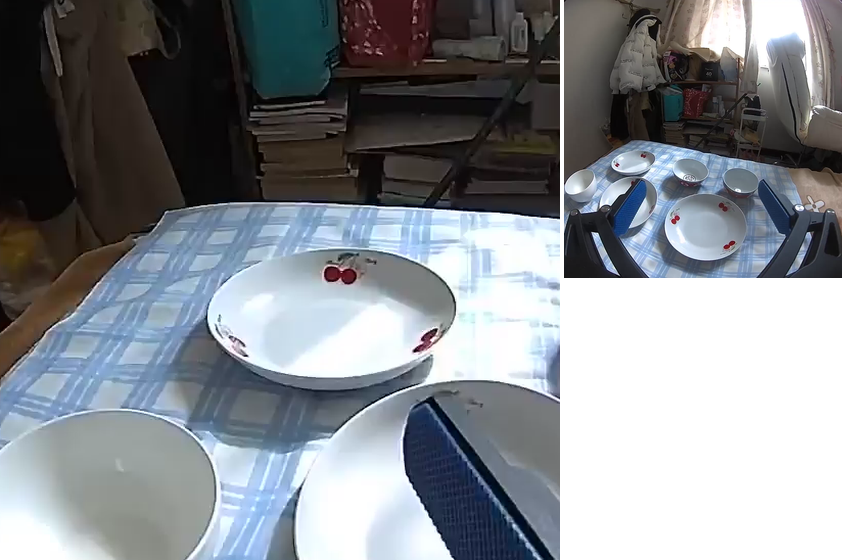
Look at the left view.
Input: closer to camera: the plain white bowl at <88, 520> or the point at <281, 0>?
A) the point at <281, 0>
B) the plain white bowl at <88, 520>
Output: B) the plain white bowl at <88, 520>
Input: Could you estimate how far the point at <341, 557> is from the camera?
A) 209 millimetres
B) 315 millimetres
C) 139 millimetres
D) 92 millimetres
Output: B) 315 millimetres
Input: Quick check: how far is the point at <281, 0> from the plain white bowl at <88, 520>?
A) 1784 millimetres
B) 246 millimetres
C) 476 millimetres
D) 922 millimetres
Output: D) 922 millimetres
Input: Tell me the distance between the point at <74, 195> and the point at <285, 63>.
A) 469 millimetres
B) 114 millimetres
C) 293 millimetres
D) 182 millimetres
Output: A) 469 millimetres
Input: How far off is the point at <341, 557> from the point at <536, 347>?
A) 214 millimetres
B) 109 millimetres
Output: A) 214 millimetres
